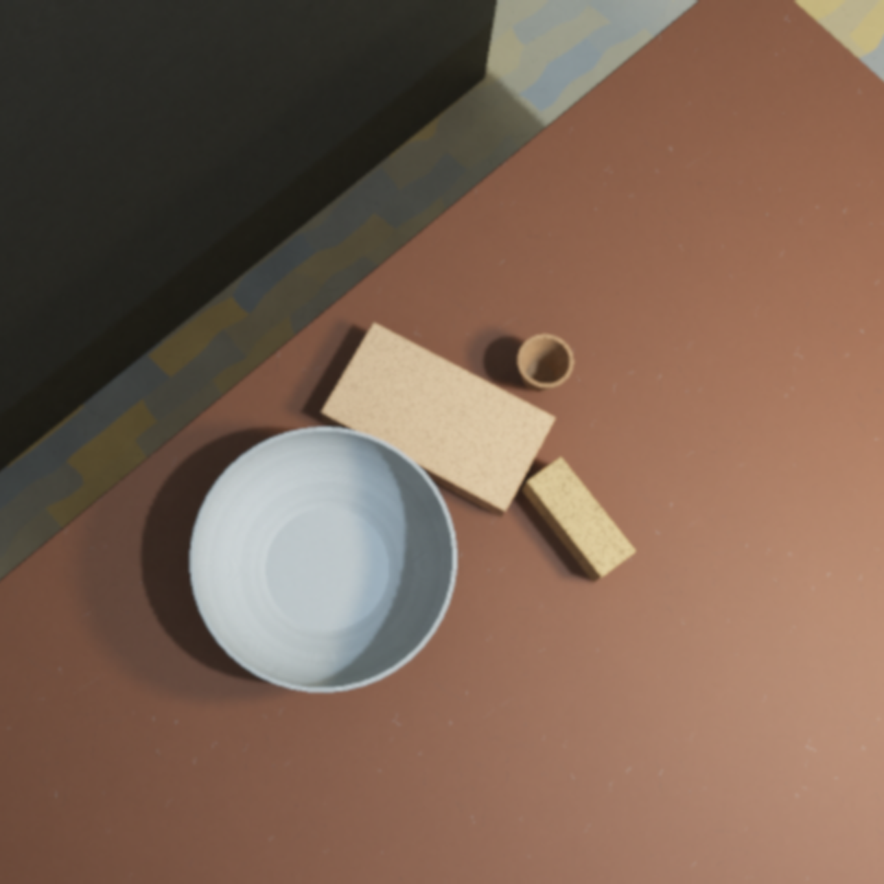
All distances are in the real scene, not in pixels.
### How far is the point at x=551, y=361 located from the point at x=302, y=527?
27.6 centimeters

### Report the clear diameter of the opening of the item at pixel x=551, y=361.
4.4 centimeters

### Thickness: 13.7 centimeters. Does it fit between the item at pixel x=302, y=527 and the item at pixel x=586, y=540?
no

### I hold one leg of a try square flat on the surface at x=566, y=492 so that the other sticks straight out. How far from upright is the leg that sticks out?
0 degrees

